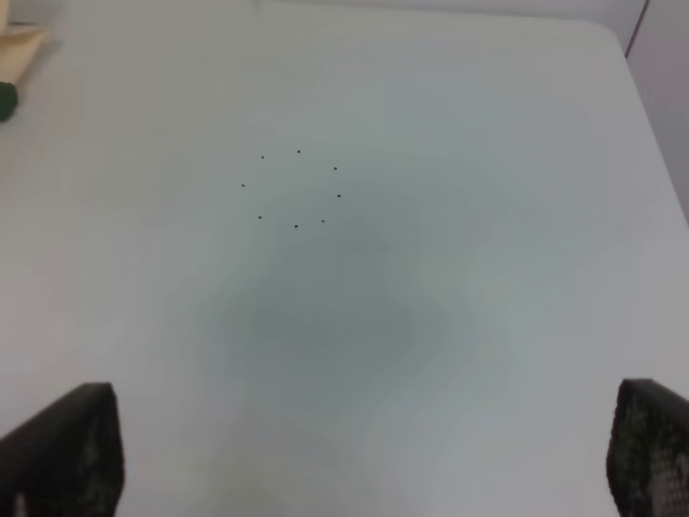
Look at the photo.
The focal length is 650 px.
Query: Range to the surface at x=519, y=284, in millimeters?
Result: approximately 460 millimeters
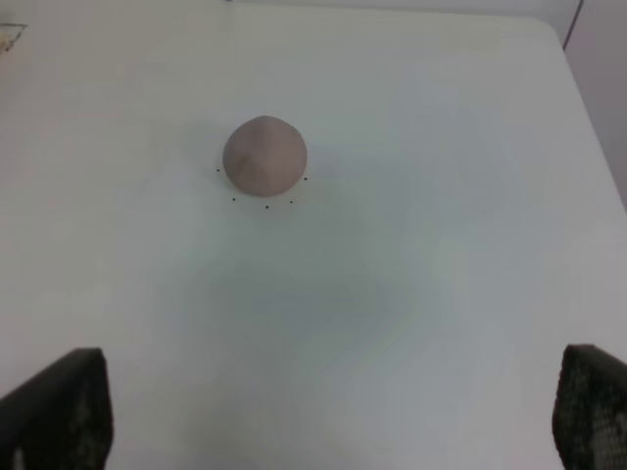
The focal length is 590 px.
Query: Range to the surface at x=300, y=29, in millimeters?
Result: approximately 675 millimeters
